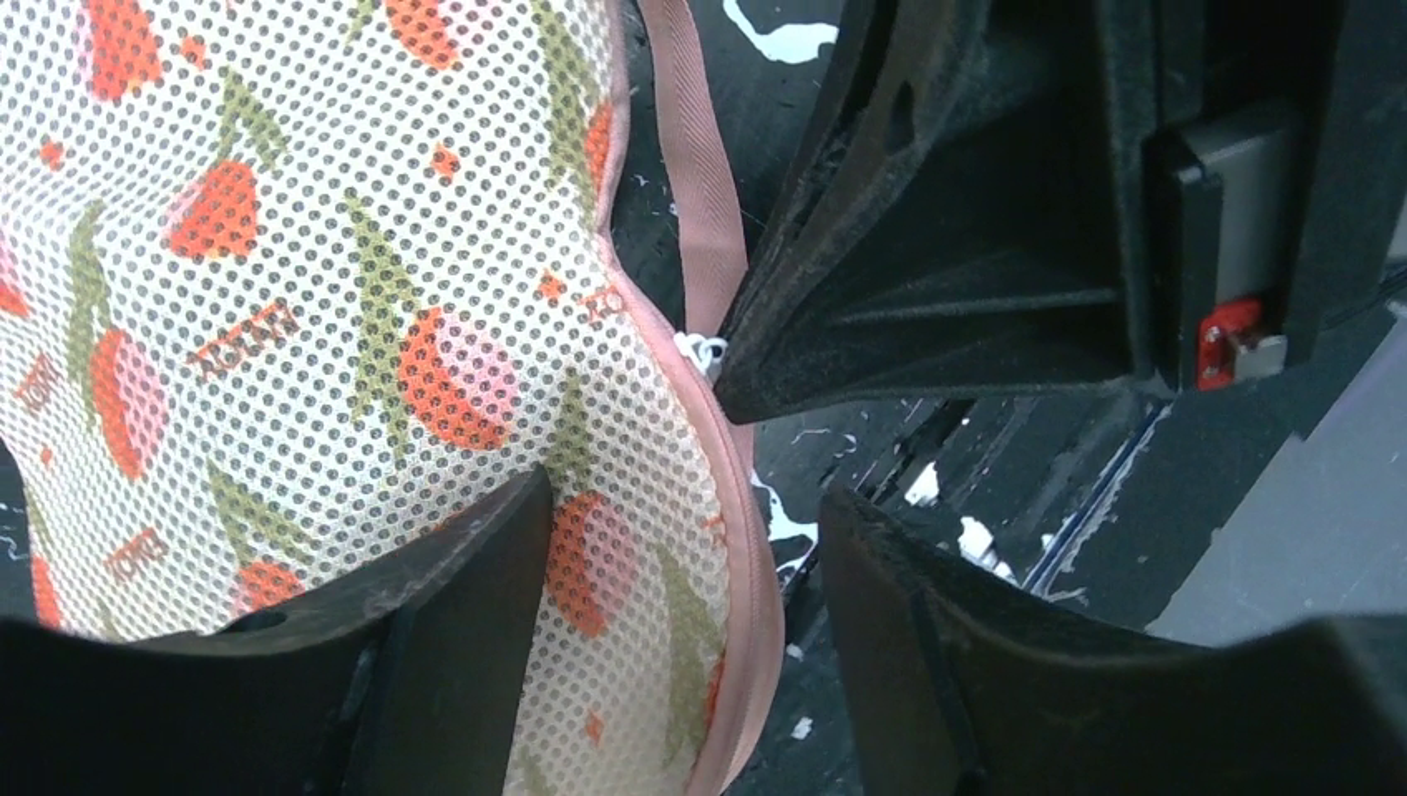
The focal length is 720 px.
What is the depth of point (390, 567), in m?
0.093
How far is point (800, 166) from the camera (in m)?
0.127
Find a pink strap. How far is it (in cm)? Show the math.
Location: (691, 145)
Endpoints: (666, 169), (727, 161)
Size in the image = √((727 - 666)² + (169 - 161)²) = 62 px
Actual size ≈ 1.8 cm
Depth = focal length × actual size / size in the image = 720 × 1.8 / 62 = 20.9 cm
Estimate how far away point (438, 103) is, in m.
0.139
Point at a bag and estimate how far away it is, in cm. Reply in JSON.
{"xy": [329, 324], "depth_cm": 13.8}
